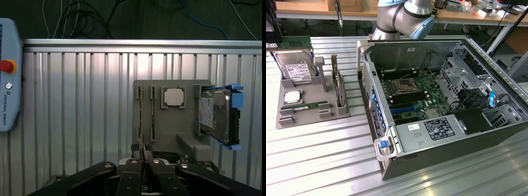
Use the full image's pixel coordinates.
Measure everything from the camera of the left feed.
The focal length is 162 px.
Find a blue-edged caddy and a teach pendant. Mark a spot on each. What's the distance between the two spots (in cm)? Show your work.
Blue-edged caddy: pixel (234, 116), depth: about 28.3 cm
Teach pendant: pixel (7, 74), depth: about 41.2 cm
Gap in the image plane: about 51.0 cm
Depth gap = 41.2 - 28.3 = 12.9 cm
Total distance = sqrt(gap in the image plane^2 + depth gap^2) = sqrt(51.0^2 + 12.9^2) = 52.6 cm
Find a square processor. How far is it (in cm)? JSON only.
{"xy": [174, 97], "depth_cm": 41.7}
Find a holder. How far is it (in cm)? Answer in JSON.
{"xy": [163, 127], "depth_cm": 43.4}
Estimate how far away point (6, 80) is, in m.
0.41
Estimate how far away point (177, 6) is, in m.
1.25
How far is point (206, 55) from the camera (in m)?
0.43
